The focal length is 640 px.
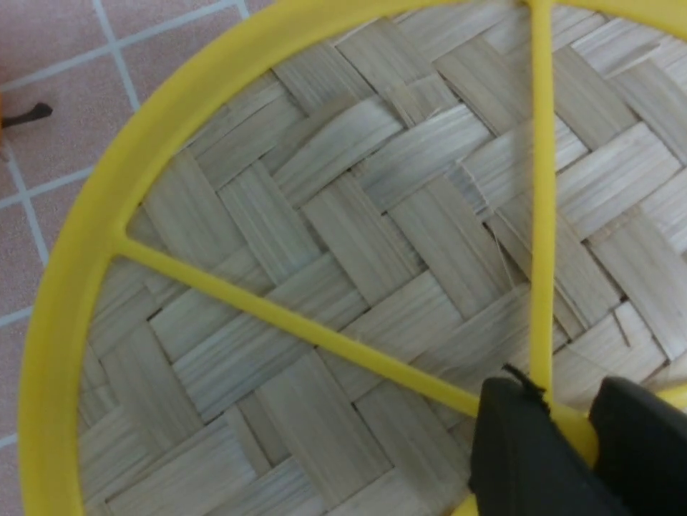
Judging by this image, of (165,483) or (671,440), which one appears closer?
(671,440)

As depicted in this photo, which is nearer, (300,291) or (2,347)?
(300,291)

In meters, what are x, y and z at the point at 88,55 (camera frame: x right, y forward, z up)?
(-0.092, 0.229, 0.073)

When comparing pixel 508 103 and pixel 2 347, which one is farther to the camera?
pixel 2 347

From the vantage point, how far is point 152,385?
0.456 feet

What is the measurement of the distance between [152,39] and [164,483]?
0.531 ft

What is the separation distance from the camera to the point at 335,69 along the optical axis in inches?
5.88

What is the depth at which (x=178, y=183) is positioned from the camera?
0.15 metres

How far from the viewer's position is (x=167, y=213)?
14.6 centimetres

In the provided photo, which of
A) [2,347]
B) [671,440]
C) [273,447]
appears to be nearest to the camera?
[671,440]

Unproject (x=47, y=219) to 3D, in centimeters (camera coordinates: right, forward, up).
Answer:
(-10.4, 22.3, 1.4)

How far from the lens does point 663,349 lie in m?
0.14

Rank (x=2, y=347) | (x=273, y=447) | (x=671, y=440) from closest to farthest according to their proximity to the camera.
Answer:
(x=671, y=440), (x=273, y=447), (x=2, y=347)

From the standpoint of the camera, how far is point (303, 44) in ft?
0.50

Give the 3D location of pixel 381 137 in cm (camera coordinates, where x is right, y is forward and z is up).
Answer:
(0.8, 14.4, 2.6)

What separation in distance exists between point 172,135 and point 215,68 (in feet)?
0.06

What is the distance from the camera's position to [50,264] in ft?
0.48

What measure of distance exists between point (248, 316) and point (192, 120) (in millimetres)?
49

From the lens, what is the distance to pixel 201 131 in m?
0.15

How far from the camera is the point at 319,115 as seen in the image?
0.15 m

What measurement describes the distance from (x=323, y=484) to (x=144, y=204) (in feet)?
0.24

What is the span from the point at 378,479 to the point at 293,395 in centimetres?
2.4

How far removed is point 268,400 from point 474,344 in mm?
44
